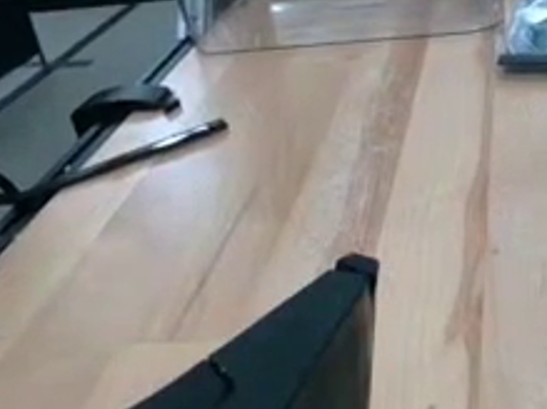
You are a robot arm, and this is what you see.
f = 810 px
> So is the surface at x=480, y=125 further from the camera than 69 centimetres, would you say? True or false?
false
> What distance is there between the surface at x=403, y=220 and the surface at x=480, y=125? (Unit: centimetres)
9.4 centimetres
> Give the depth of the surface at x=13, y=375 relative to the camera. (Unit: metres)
0.339 metres
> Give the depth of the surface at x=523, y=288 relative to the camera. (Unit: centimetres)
31.1 centimetres
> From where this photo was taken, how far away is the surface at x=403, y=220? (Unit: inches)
14.6 inches
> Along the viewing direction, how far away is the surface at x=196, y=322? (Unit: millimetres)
339 millimetres
